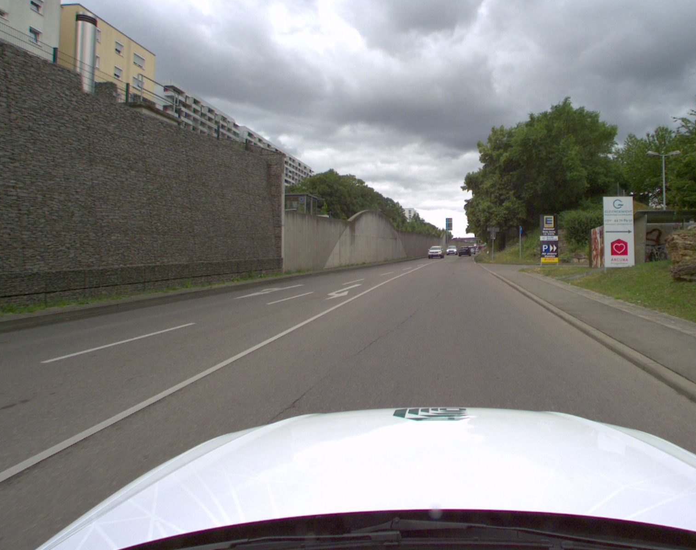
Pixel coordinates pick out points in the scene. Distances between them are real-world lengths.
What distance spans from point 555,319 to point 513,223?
109ft

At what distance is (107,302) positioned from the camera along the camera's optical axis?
42.3 ft

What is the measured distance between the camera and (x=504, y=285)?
15098 mm

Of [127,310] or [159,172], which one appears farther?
[159,172]

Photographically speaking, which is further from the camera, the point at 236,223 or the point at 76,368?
the point at 236,223

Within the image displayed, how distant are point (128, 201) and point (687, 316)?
1499 centimetres

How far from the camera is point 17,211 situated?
38.5 feet

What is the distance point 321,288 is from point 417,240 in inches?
1798

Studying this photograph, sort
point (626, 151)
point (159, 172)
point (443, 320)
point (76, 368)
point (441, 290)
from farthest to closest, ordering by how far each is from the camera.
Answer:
point (626, 151) → point (159, 172) → point (441, 290) → point (443, 320) → point (76, 368)

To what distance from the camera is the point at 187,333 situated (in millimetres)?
8725

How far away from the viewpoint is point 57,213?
12572mm

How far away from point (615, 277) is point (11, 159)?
53.6 ft

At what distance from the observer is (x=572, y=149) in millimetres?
35164

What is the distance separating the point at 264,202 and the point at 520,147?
84.3 feet

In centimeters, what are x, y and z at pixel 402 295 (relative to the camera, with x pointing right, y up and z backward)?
(175, -60, -1347)

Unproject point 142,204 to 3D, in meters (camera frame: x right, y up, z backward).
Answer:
(-6.28, 2.25, -15.26)

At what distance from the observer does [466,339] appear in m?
7.06

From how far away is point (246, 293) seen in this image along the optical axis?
16.1 meters

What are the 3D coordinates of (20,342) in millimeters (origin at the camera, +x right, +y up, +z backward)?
(-5334, -1061, -8666)

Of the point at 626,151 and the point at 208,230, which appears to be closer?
the point at 208,230

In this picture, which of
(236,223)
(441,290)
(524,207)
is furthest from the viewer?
(524,207)

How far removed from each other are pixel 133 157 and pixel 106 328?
7257 millimetres

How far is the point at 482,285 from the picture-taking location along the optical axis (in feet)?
50.5
